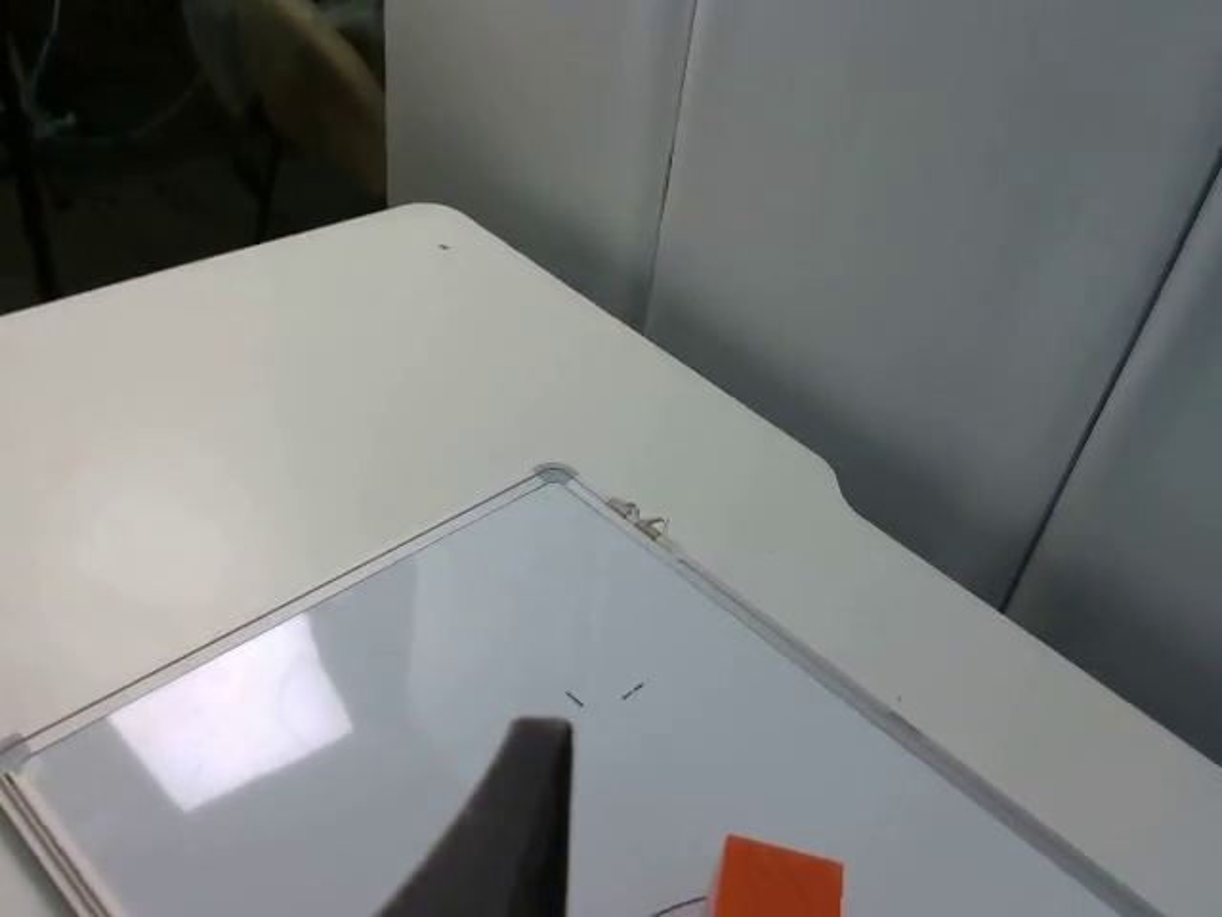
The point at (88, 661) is 0 mm above the work surface.
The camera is 514 mm above the work surface.
